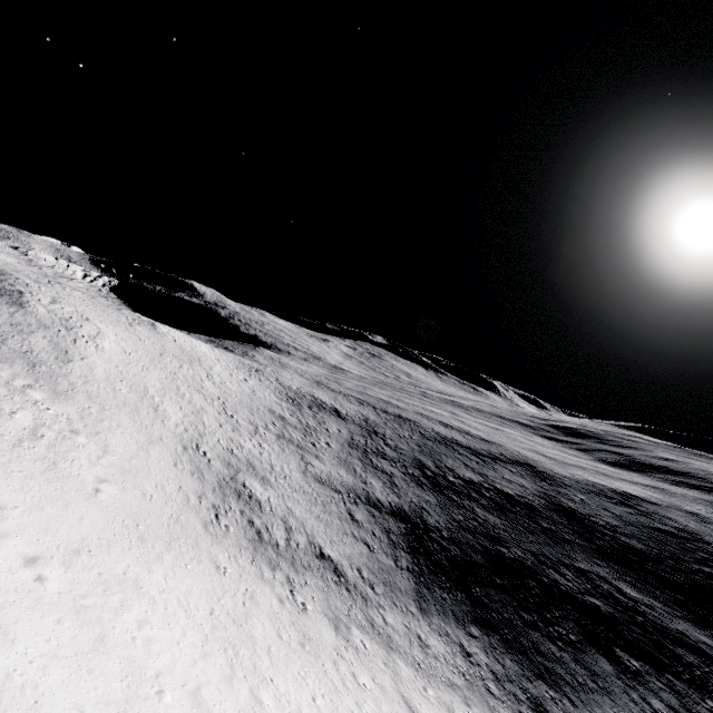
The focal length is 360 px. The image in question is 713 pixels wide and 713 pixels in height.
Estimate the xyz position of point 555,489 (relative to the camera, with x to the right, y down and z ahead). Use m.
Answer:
(35.77, 23.95, 64.12)

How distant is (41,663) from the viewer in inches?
411

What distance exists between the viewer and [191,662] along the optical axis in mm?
14445

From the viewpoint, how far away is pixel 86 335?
121 ft

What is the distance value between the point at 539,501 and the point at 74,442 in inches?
2402

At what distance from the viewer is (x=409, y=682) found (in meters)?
21.7

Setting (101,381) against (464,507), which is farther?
(464,507)

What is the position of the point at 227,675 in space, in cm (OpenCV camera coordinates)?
(-540, 1340, 1497)

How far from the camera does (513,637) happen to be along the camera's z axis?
2942cm

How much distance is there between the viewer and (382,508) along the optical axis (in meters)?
42.2

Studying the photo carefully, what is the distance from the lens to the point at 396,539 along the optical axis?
1483 inches

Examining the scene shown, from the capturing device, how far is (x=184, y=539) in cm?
2284

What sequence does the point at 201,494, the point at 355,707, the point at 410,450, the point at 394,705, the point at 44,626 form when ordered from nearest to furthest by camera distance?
the point at 44,626, the point at 355,707, the point at 394,705, the point at 201,494, the point at 410,450

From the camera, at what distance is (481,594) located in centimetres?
3369

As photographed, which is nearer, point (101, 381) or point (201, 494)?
point (201, 494)

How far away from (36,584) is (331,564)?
21.5 m

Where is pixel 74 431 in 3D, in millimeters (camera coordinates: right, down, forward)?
(-19570, 5211, 24703)

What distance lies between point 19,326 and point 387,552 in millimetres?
39078

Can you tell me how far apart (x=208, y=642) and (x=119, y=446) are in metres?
16.6

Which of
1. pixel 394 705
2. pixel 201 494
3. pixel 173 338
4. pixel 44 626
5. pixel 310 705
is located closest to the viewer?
pixel 44 626

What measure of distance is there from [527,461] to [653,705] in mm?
56126

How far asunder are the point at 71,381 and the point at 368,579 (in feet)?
98.1

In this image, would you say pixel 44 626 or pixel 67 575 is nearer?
pixel 44 626
